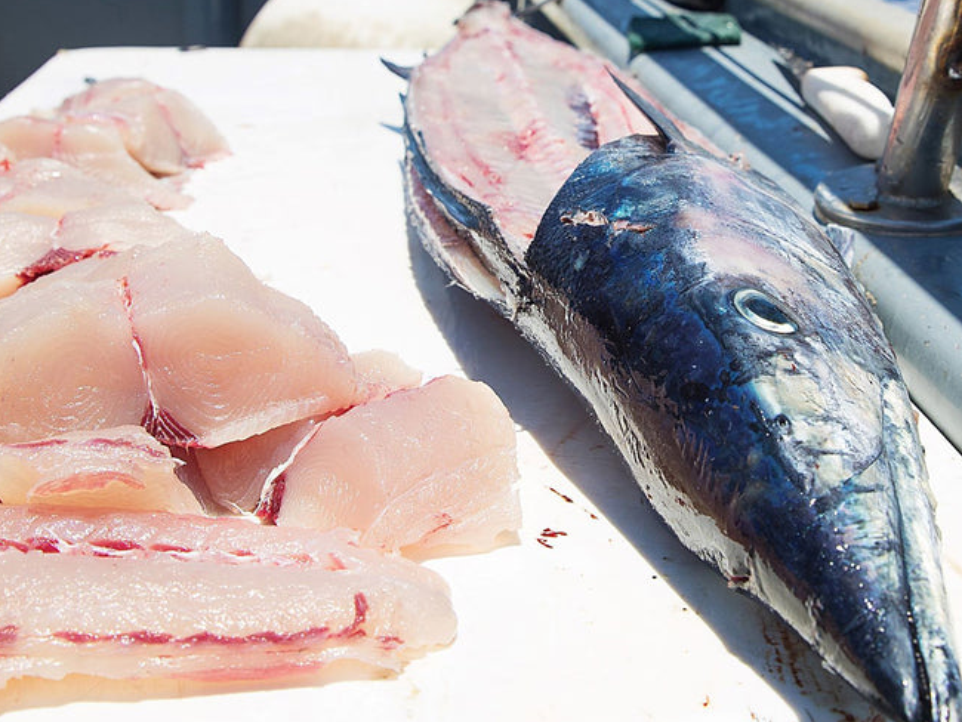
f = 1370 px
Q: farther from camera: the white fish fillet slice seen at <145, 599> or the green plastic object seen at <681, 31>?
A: The green plastic object is farther.
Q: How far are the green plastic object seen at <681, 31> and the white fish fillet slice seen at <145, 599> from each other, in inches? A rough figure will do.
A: I get 28 inches.
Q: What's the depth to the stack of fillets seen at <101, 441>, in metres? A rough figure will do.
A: Estimated at 0.50 metres.
